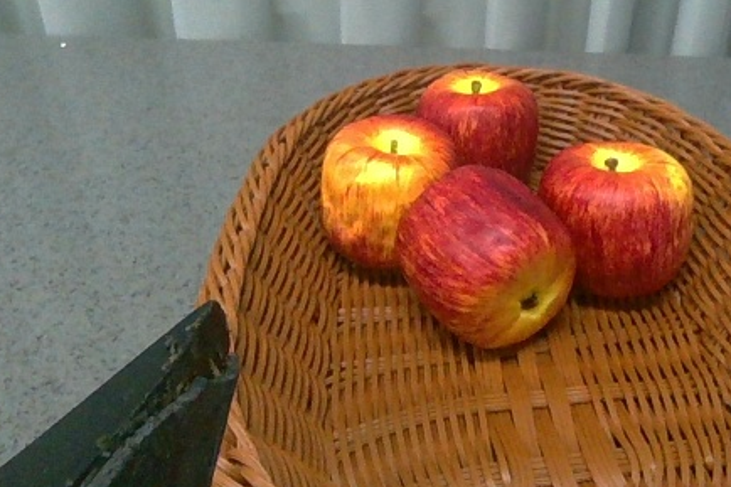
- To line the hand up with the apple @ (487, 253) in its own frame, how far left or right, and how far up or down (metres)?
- Shift 0.010 metres right and 0.085 metres down.
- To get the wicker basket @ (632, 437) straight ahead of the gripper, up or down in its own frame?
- Move down.
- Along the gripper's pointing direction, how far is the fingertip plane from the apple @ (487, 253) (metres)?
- I'd say 0.127 metres.
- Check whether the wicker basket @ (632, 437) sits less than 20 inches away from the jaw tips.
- yes
